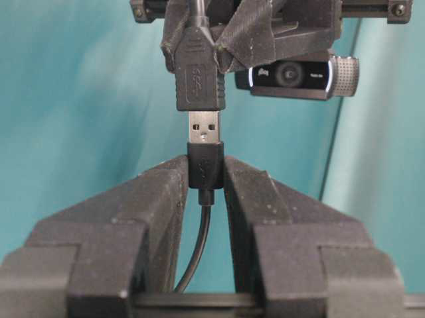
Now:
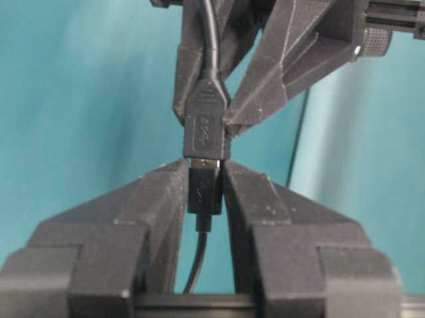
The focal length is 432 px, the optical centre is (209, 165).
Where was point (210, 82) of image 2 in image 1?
moved
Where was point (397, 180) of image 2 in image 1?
[411, 242]
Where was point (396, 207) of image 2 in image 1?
[412, 269]
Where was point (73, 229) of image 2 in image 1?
on the gripper
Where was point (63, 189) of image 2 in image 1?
hidden
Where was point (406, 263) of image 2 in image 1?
out of view
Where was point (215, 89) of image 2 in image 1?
moved
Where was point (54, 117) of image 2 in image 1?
[80, 164]
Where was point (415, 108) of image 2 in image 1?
out of view
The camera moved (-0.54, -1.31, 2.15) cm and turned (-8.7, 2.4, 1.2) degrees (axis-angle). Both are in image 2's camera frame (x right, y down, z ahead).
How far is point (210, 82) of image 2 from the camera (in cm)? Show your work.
In image 1: it moved, so can't triangulate
Estimated depth ~ 14.2 cm
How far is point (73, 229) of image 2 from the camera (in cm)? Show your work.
In image 1: it moves with the camera, so can't triangulate
Estimated depth ~ 8.0 cm
